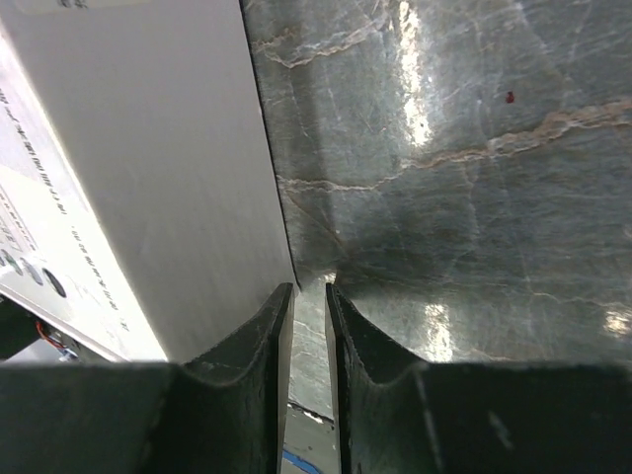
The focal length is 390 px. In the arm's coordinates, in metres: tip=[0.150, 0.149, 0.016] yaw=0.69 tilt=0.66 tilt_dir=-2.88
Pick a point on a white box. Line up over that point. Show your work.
White box: at (139, 197)
Going straight down, the gripper lands at: (319, 282)
Gap right in the image: about -0.018 m
Gap up in the image: about 0.057 m
Image right, in the arm's axes = (cos(yaw), sin(yaw)) = (cos(0.69), sin(0.69)) = (0.771, 0.637)
Image up, in the arm's axes = (-sin(yaw), cos(yaw)) = (-0.637, 0.771)
Move = gap right * image right + gap up * image up = -0.018 * (0.771, 0.637) + 0.057 * (-0.637, 0.771) = (-0.050, 0.032) m
Goal = tip + move = (0.150, 0.149) + (-0.050, 0.032) = (0.100, 0.181) m
Distance to move = sqrt((-0.050)^2 + 0.032^2) = 0.059 m
Lined up before the move (within 0.02 m)? 0.059 >= 0.02, so no
